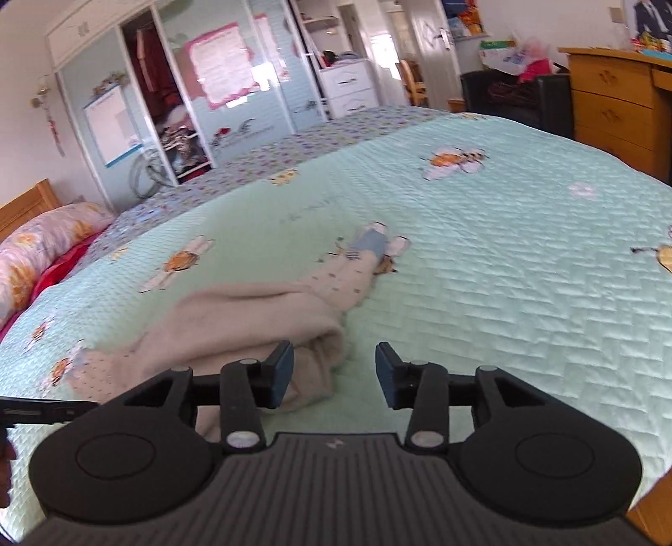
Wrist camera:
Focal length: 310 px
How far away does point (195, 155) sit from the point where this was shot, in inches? About 89.1 in.
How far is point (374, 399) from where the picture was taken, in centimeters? About 20.8 cm.
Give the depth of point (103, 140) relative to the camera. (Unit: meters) About 1.898 m.
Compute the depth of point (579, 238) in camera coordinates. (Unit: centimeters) About 26.1 cm.
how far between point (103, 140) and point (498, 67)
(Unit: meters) About 2.989 m.
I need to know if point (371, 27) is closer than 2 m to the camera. No.
